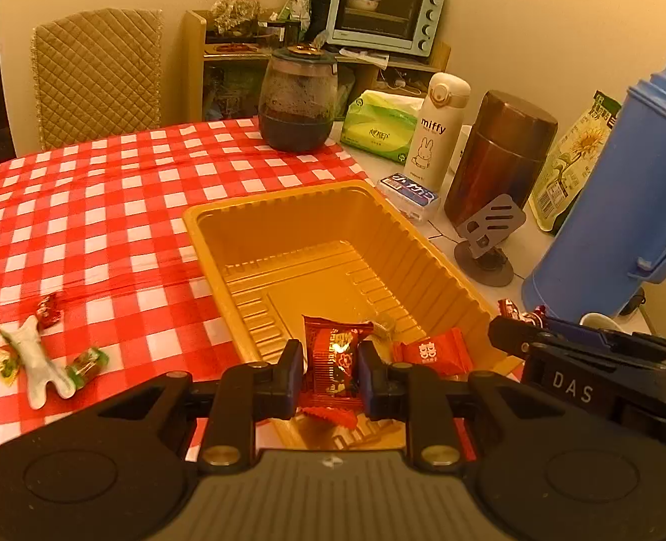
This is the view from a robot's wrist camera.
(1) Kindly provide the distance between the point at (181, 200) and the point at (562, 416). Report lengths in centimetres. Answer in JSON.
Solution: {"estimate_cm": 47.3}
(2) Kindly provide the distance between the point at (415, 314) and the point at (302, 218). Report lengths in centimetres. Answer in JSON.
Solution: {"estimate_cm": 15.7}
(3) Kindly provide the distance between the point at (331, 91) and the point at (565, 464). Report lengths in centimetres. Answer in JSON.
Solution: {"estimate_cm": 58.5}
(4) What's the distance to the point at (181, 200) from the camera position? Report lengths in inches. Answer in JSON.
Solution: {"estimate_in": 17.7}
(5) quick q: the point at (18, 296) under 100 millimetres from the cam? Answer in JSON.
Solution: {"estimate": false}
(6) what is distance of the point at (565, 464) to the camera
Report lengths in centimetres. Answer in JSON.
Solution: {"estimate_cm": 5.1}
